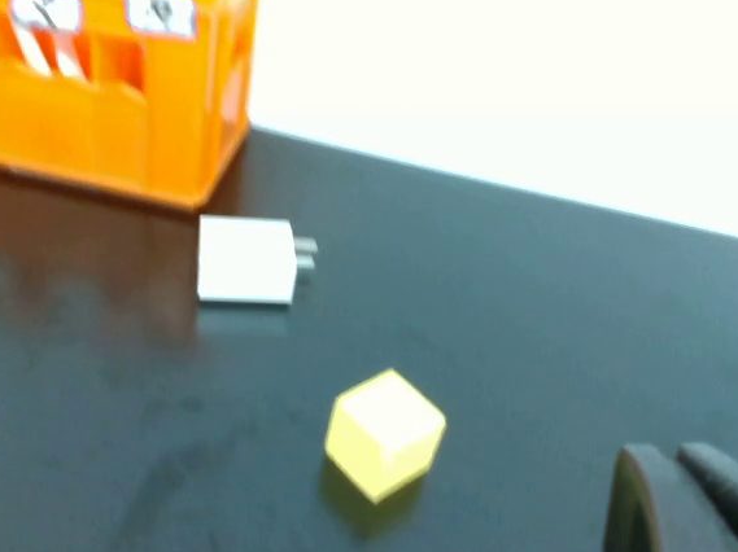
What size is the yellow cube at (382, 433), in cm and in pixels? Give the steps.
Real span: about 5.1 cm
Edges: (342, 472), (423, 395)
Apparent span = sqrt((423 - 342)^2 + (472 - 395)^2) = 112 px
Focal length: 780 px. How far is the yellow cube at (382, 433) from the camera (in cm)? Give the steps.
Distance = focal length * real span / apparent span = 780 * 5.1 / 112 = 35.5 cm
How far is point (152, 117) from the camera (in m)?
0.46
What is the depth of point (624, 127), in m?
0.64
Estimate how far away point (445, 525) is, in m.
0.35
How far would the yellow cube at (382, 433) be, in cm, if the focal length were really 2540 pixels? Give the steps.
Distance = focal length * real span / apparent span = 2540 * 5.1 / 112 = 115.7 cm
